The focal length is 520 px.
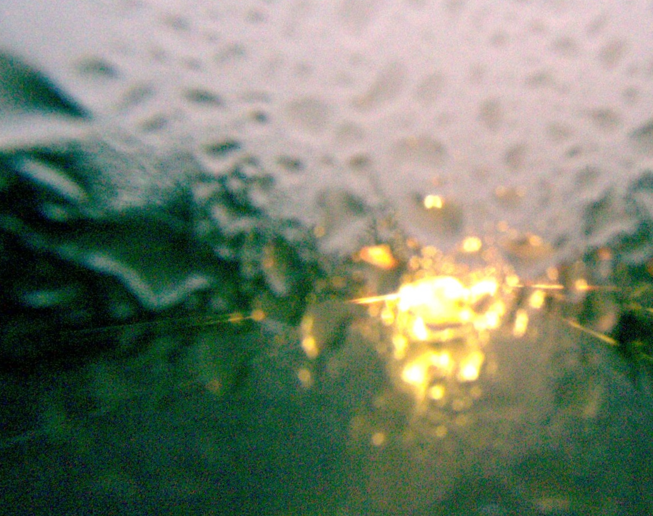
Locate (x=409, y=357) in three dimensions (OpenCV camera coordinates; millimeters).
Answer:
(1878, 2275, 11674)

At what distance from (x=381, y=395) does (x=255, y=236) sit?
56.5 m

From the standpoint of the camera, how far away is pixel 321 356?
43.2 ft

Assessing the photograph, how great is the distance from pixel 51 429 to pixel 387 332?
12.0 m

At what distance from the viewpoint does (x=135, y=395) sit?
32.3ft

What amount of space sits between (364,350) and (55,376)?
649 centimetres

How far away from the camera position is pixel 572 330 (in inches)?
605

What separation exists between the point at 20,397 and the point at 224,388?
3.47 m

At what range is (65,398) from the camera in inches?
399

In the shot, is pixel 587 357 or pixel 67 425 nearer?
pixel 67 425

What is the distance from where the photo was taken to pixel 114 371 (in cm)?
1329

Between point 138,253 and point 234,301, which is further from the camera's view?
point 234,301

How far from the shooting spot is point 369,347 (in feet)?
47.2

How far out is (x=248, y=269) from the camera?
5699 centimetres

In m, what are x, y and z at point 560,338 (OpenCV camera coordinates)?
(6.54, 2.28, 13.47)

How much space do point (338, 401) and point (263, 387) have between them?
6.88ft

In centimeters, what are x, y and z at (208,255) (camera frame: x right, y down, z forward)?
(-1098, -4, 5838)

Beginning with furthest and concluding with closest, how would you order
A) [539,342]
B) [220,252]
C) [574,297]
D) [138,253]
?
[220,252] > [138,253] > [574,297] > [539,342]

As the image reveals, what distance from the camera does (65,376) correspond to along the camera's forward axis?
43.0 ft

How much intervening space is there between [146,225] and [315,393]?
46.7 meters

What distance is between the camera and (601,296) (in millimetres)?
18444

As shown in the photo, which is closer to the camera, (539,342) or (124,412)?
(124,412)

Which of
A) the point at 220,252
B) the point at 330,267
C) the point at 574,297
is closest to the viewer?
the point at 574,297
